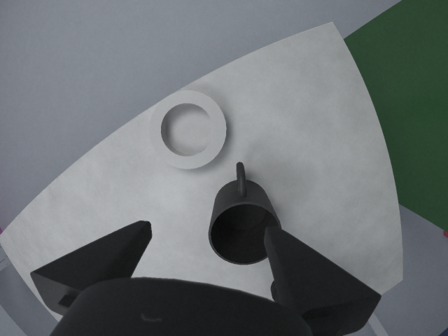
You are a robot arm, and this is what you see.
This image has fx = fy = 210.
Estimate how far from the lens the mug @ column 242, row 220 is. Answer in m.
Maybe 0.343 meters.

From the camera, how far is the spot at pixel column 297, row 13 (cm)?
I'd estimate 83.7 centimeters.

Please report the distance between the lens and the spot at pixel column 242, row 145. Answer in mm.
The spot at pixel column 242, row 145 sits about 322 millimeters away.

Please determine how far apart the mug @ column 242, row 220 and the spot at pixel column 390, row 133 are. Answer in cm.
~60.0 centimeters

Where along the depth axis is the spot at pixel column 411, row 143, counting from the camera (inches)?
18.3 inches from the camera.

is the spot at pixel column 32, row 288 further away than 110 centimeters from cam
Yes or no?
no

